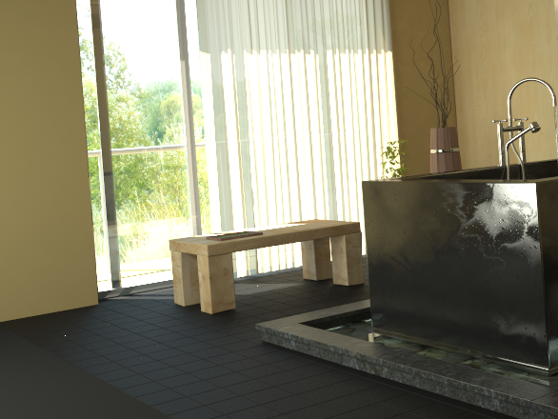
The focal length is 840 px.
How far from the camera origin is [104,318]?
200 inches

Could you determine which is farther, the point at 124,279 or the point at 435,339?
the point at 124,279

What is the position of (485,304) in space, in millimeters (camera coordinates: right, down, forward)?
(833, 382, 3408)

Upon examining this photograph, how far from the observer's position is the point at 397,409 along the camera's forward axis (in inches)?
119

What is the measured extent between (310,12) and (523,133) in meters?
2.50

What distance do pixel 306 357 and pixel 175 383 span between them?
23.4 inches

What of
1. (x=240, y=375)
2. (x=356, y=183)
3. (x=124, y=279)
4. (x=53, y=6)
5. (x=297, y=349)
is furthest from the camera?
(x=356, y=183)

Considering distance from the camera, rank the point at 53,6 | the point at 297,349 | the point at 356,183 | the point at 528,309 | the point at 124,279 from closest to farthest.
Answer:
the point at 528,309
the point at 297,349
the point at 53,6
the point at 124,279
the point at 356,183

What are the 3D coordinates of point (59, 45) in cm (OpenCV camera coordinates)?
(-139, -104, 537)

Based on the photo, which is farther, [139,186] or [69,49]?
[139,186]

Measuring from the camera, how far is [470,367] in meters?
3.40

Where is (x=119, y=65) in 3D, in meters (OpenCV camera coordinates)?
(-1.09, -0.98, 5.76)

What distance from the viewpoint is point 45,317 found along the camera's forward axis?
5271 mm

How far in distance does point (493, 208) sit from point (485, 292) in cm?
35

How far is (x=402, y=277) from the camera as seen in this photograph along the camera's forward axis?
383 cm

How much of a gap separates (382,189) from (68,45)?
8.37ft

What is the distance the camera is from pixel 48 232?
5.38m

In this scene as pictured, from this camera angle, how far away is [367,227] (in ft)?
13.2

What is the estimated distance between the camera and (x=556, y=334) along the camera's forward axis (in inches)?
125

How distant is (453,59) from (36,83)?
3.57m

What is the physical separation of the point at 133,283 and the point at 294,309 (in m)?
1.48

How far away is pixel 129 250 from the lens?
19.2 feet

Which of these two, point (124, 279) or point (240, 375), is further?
point (124, 279)
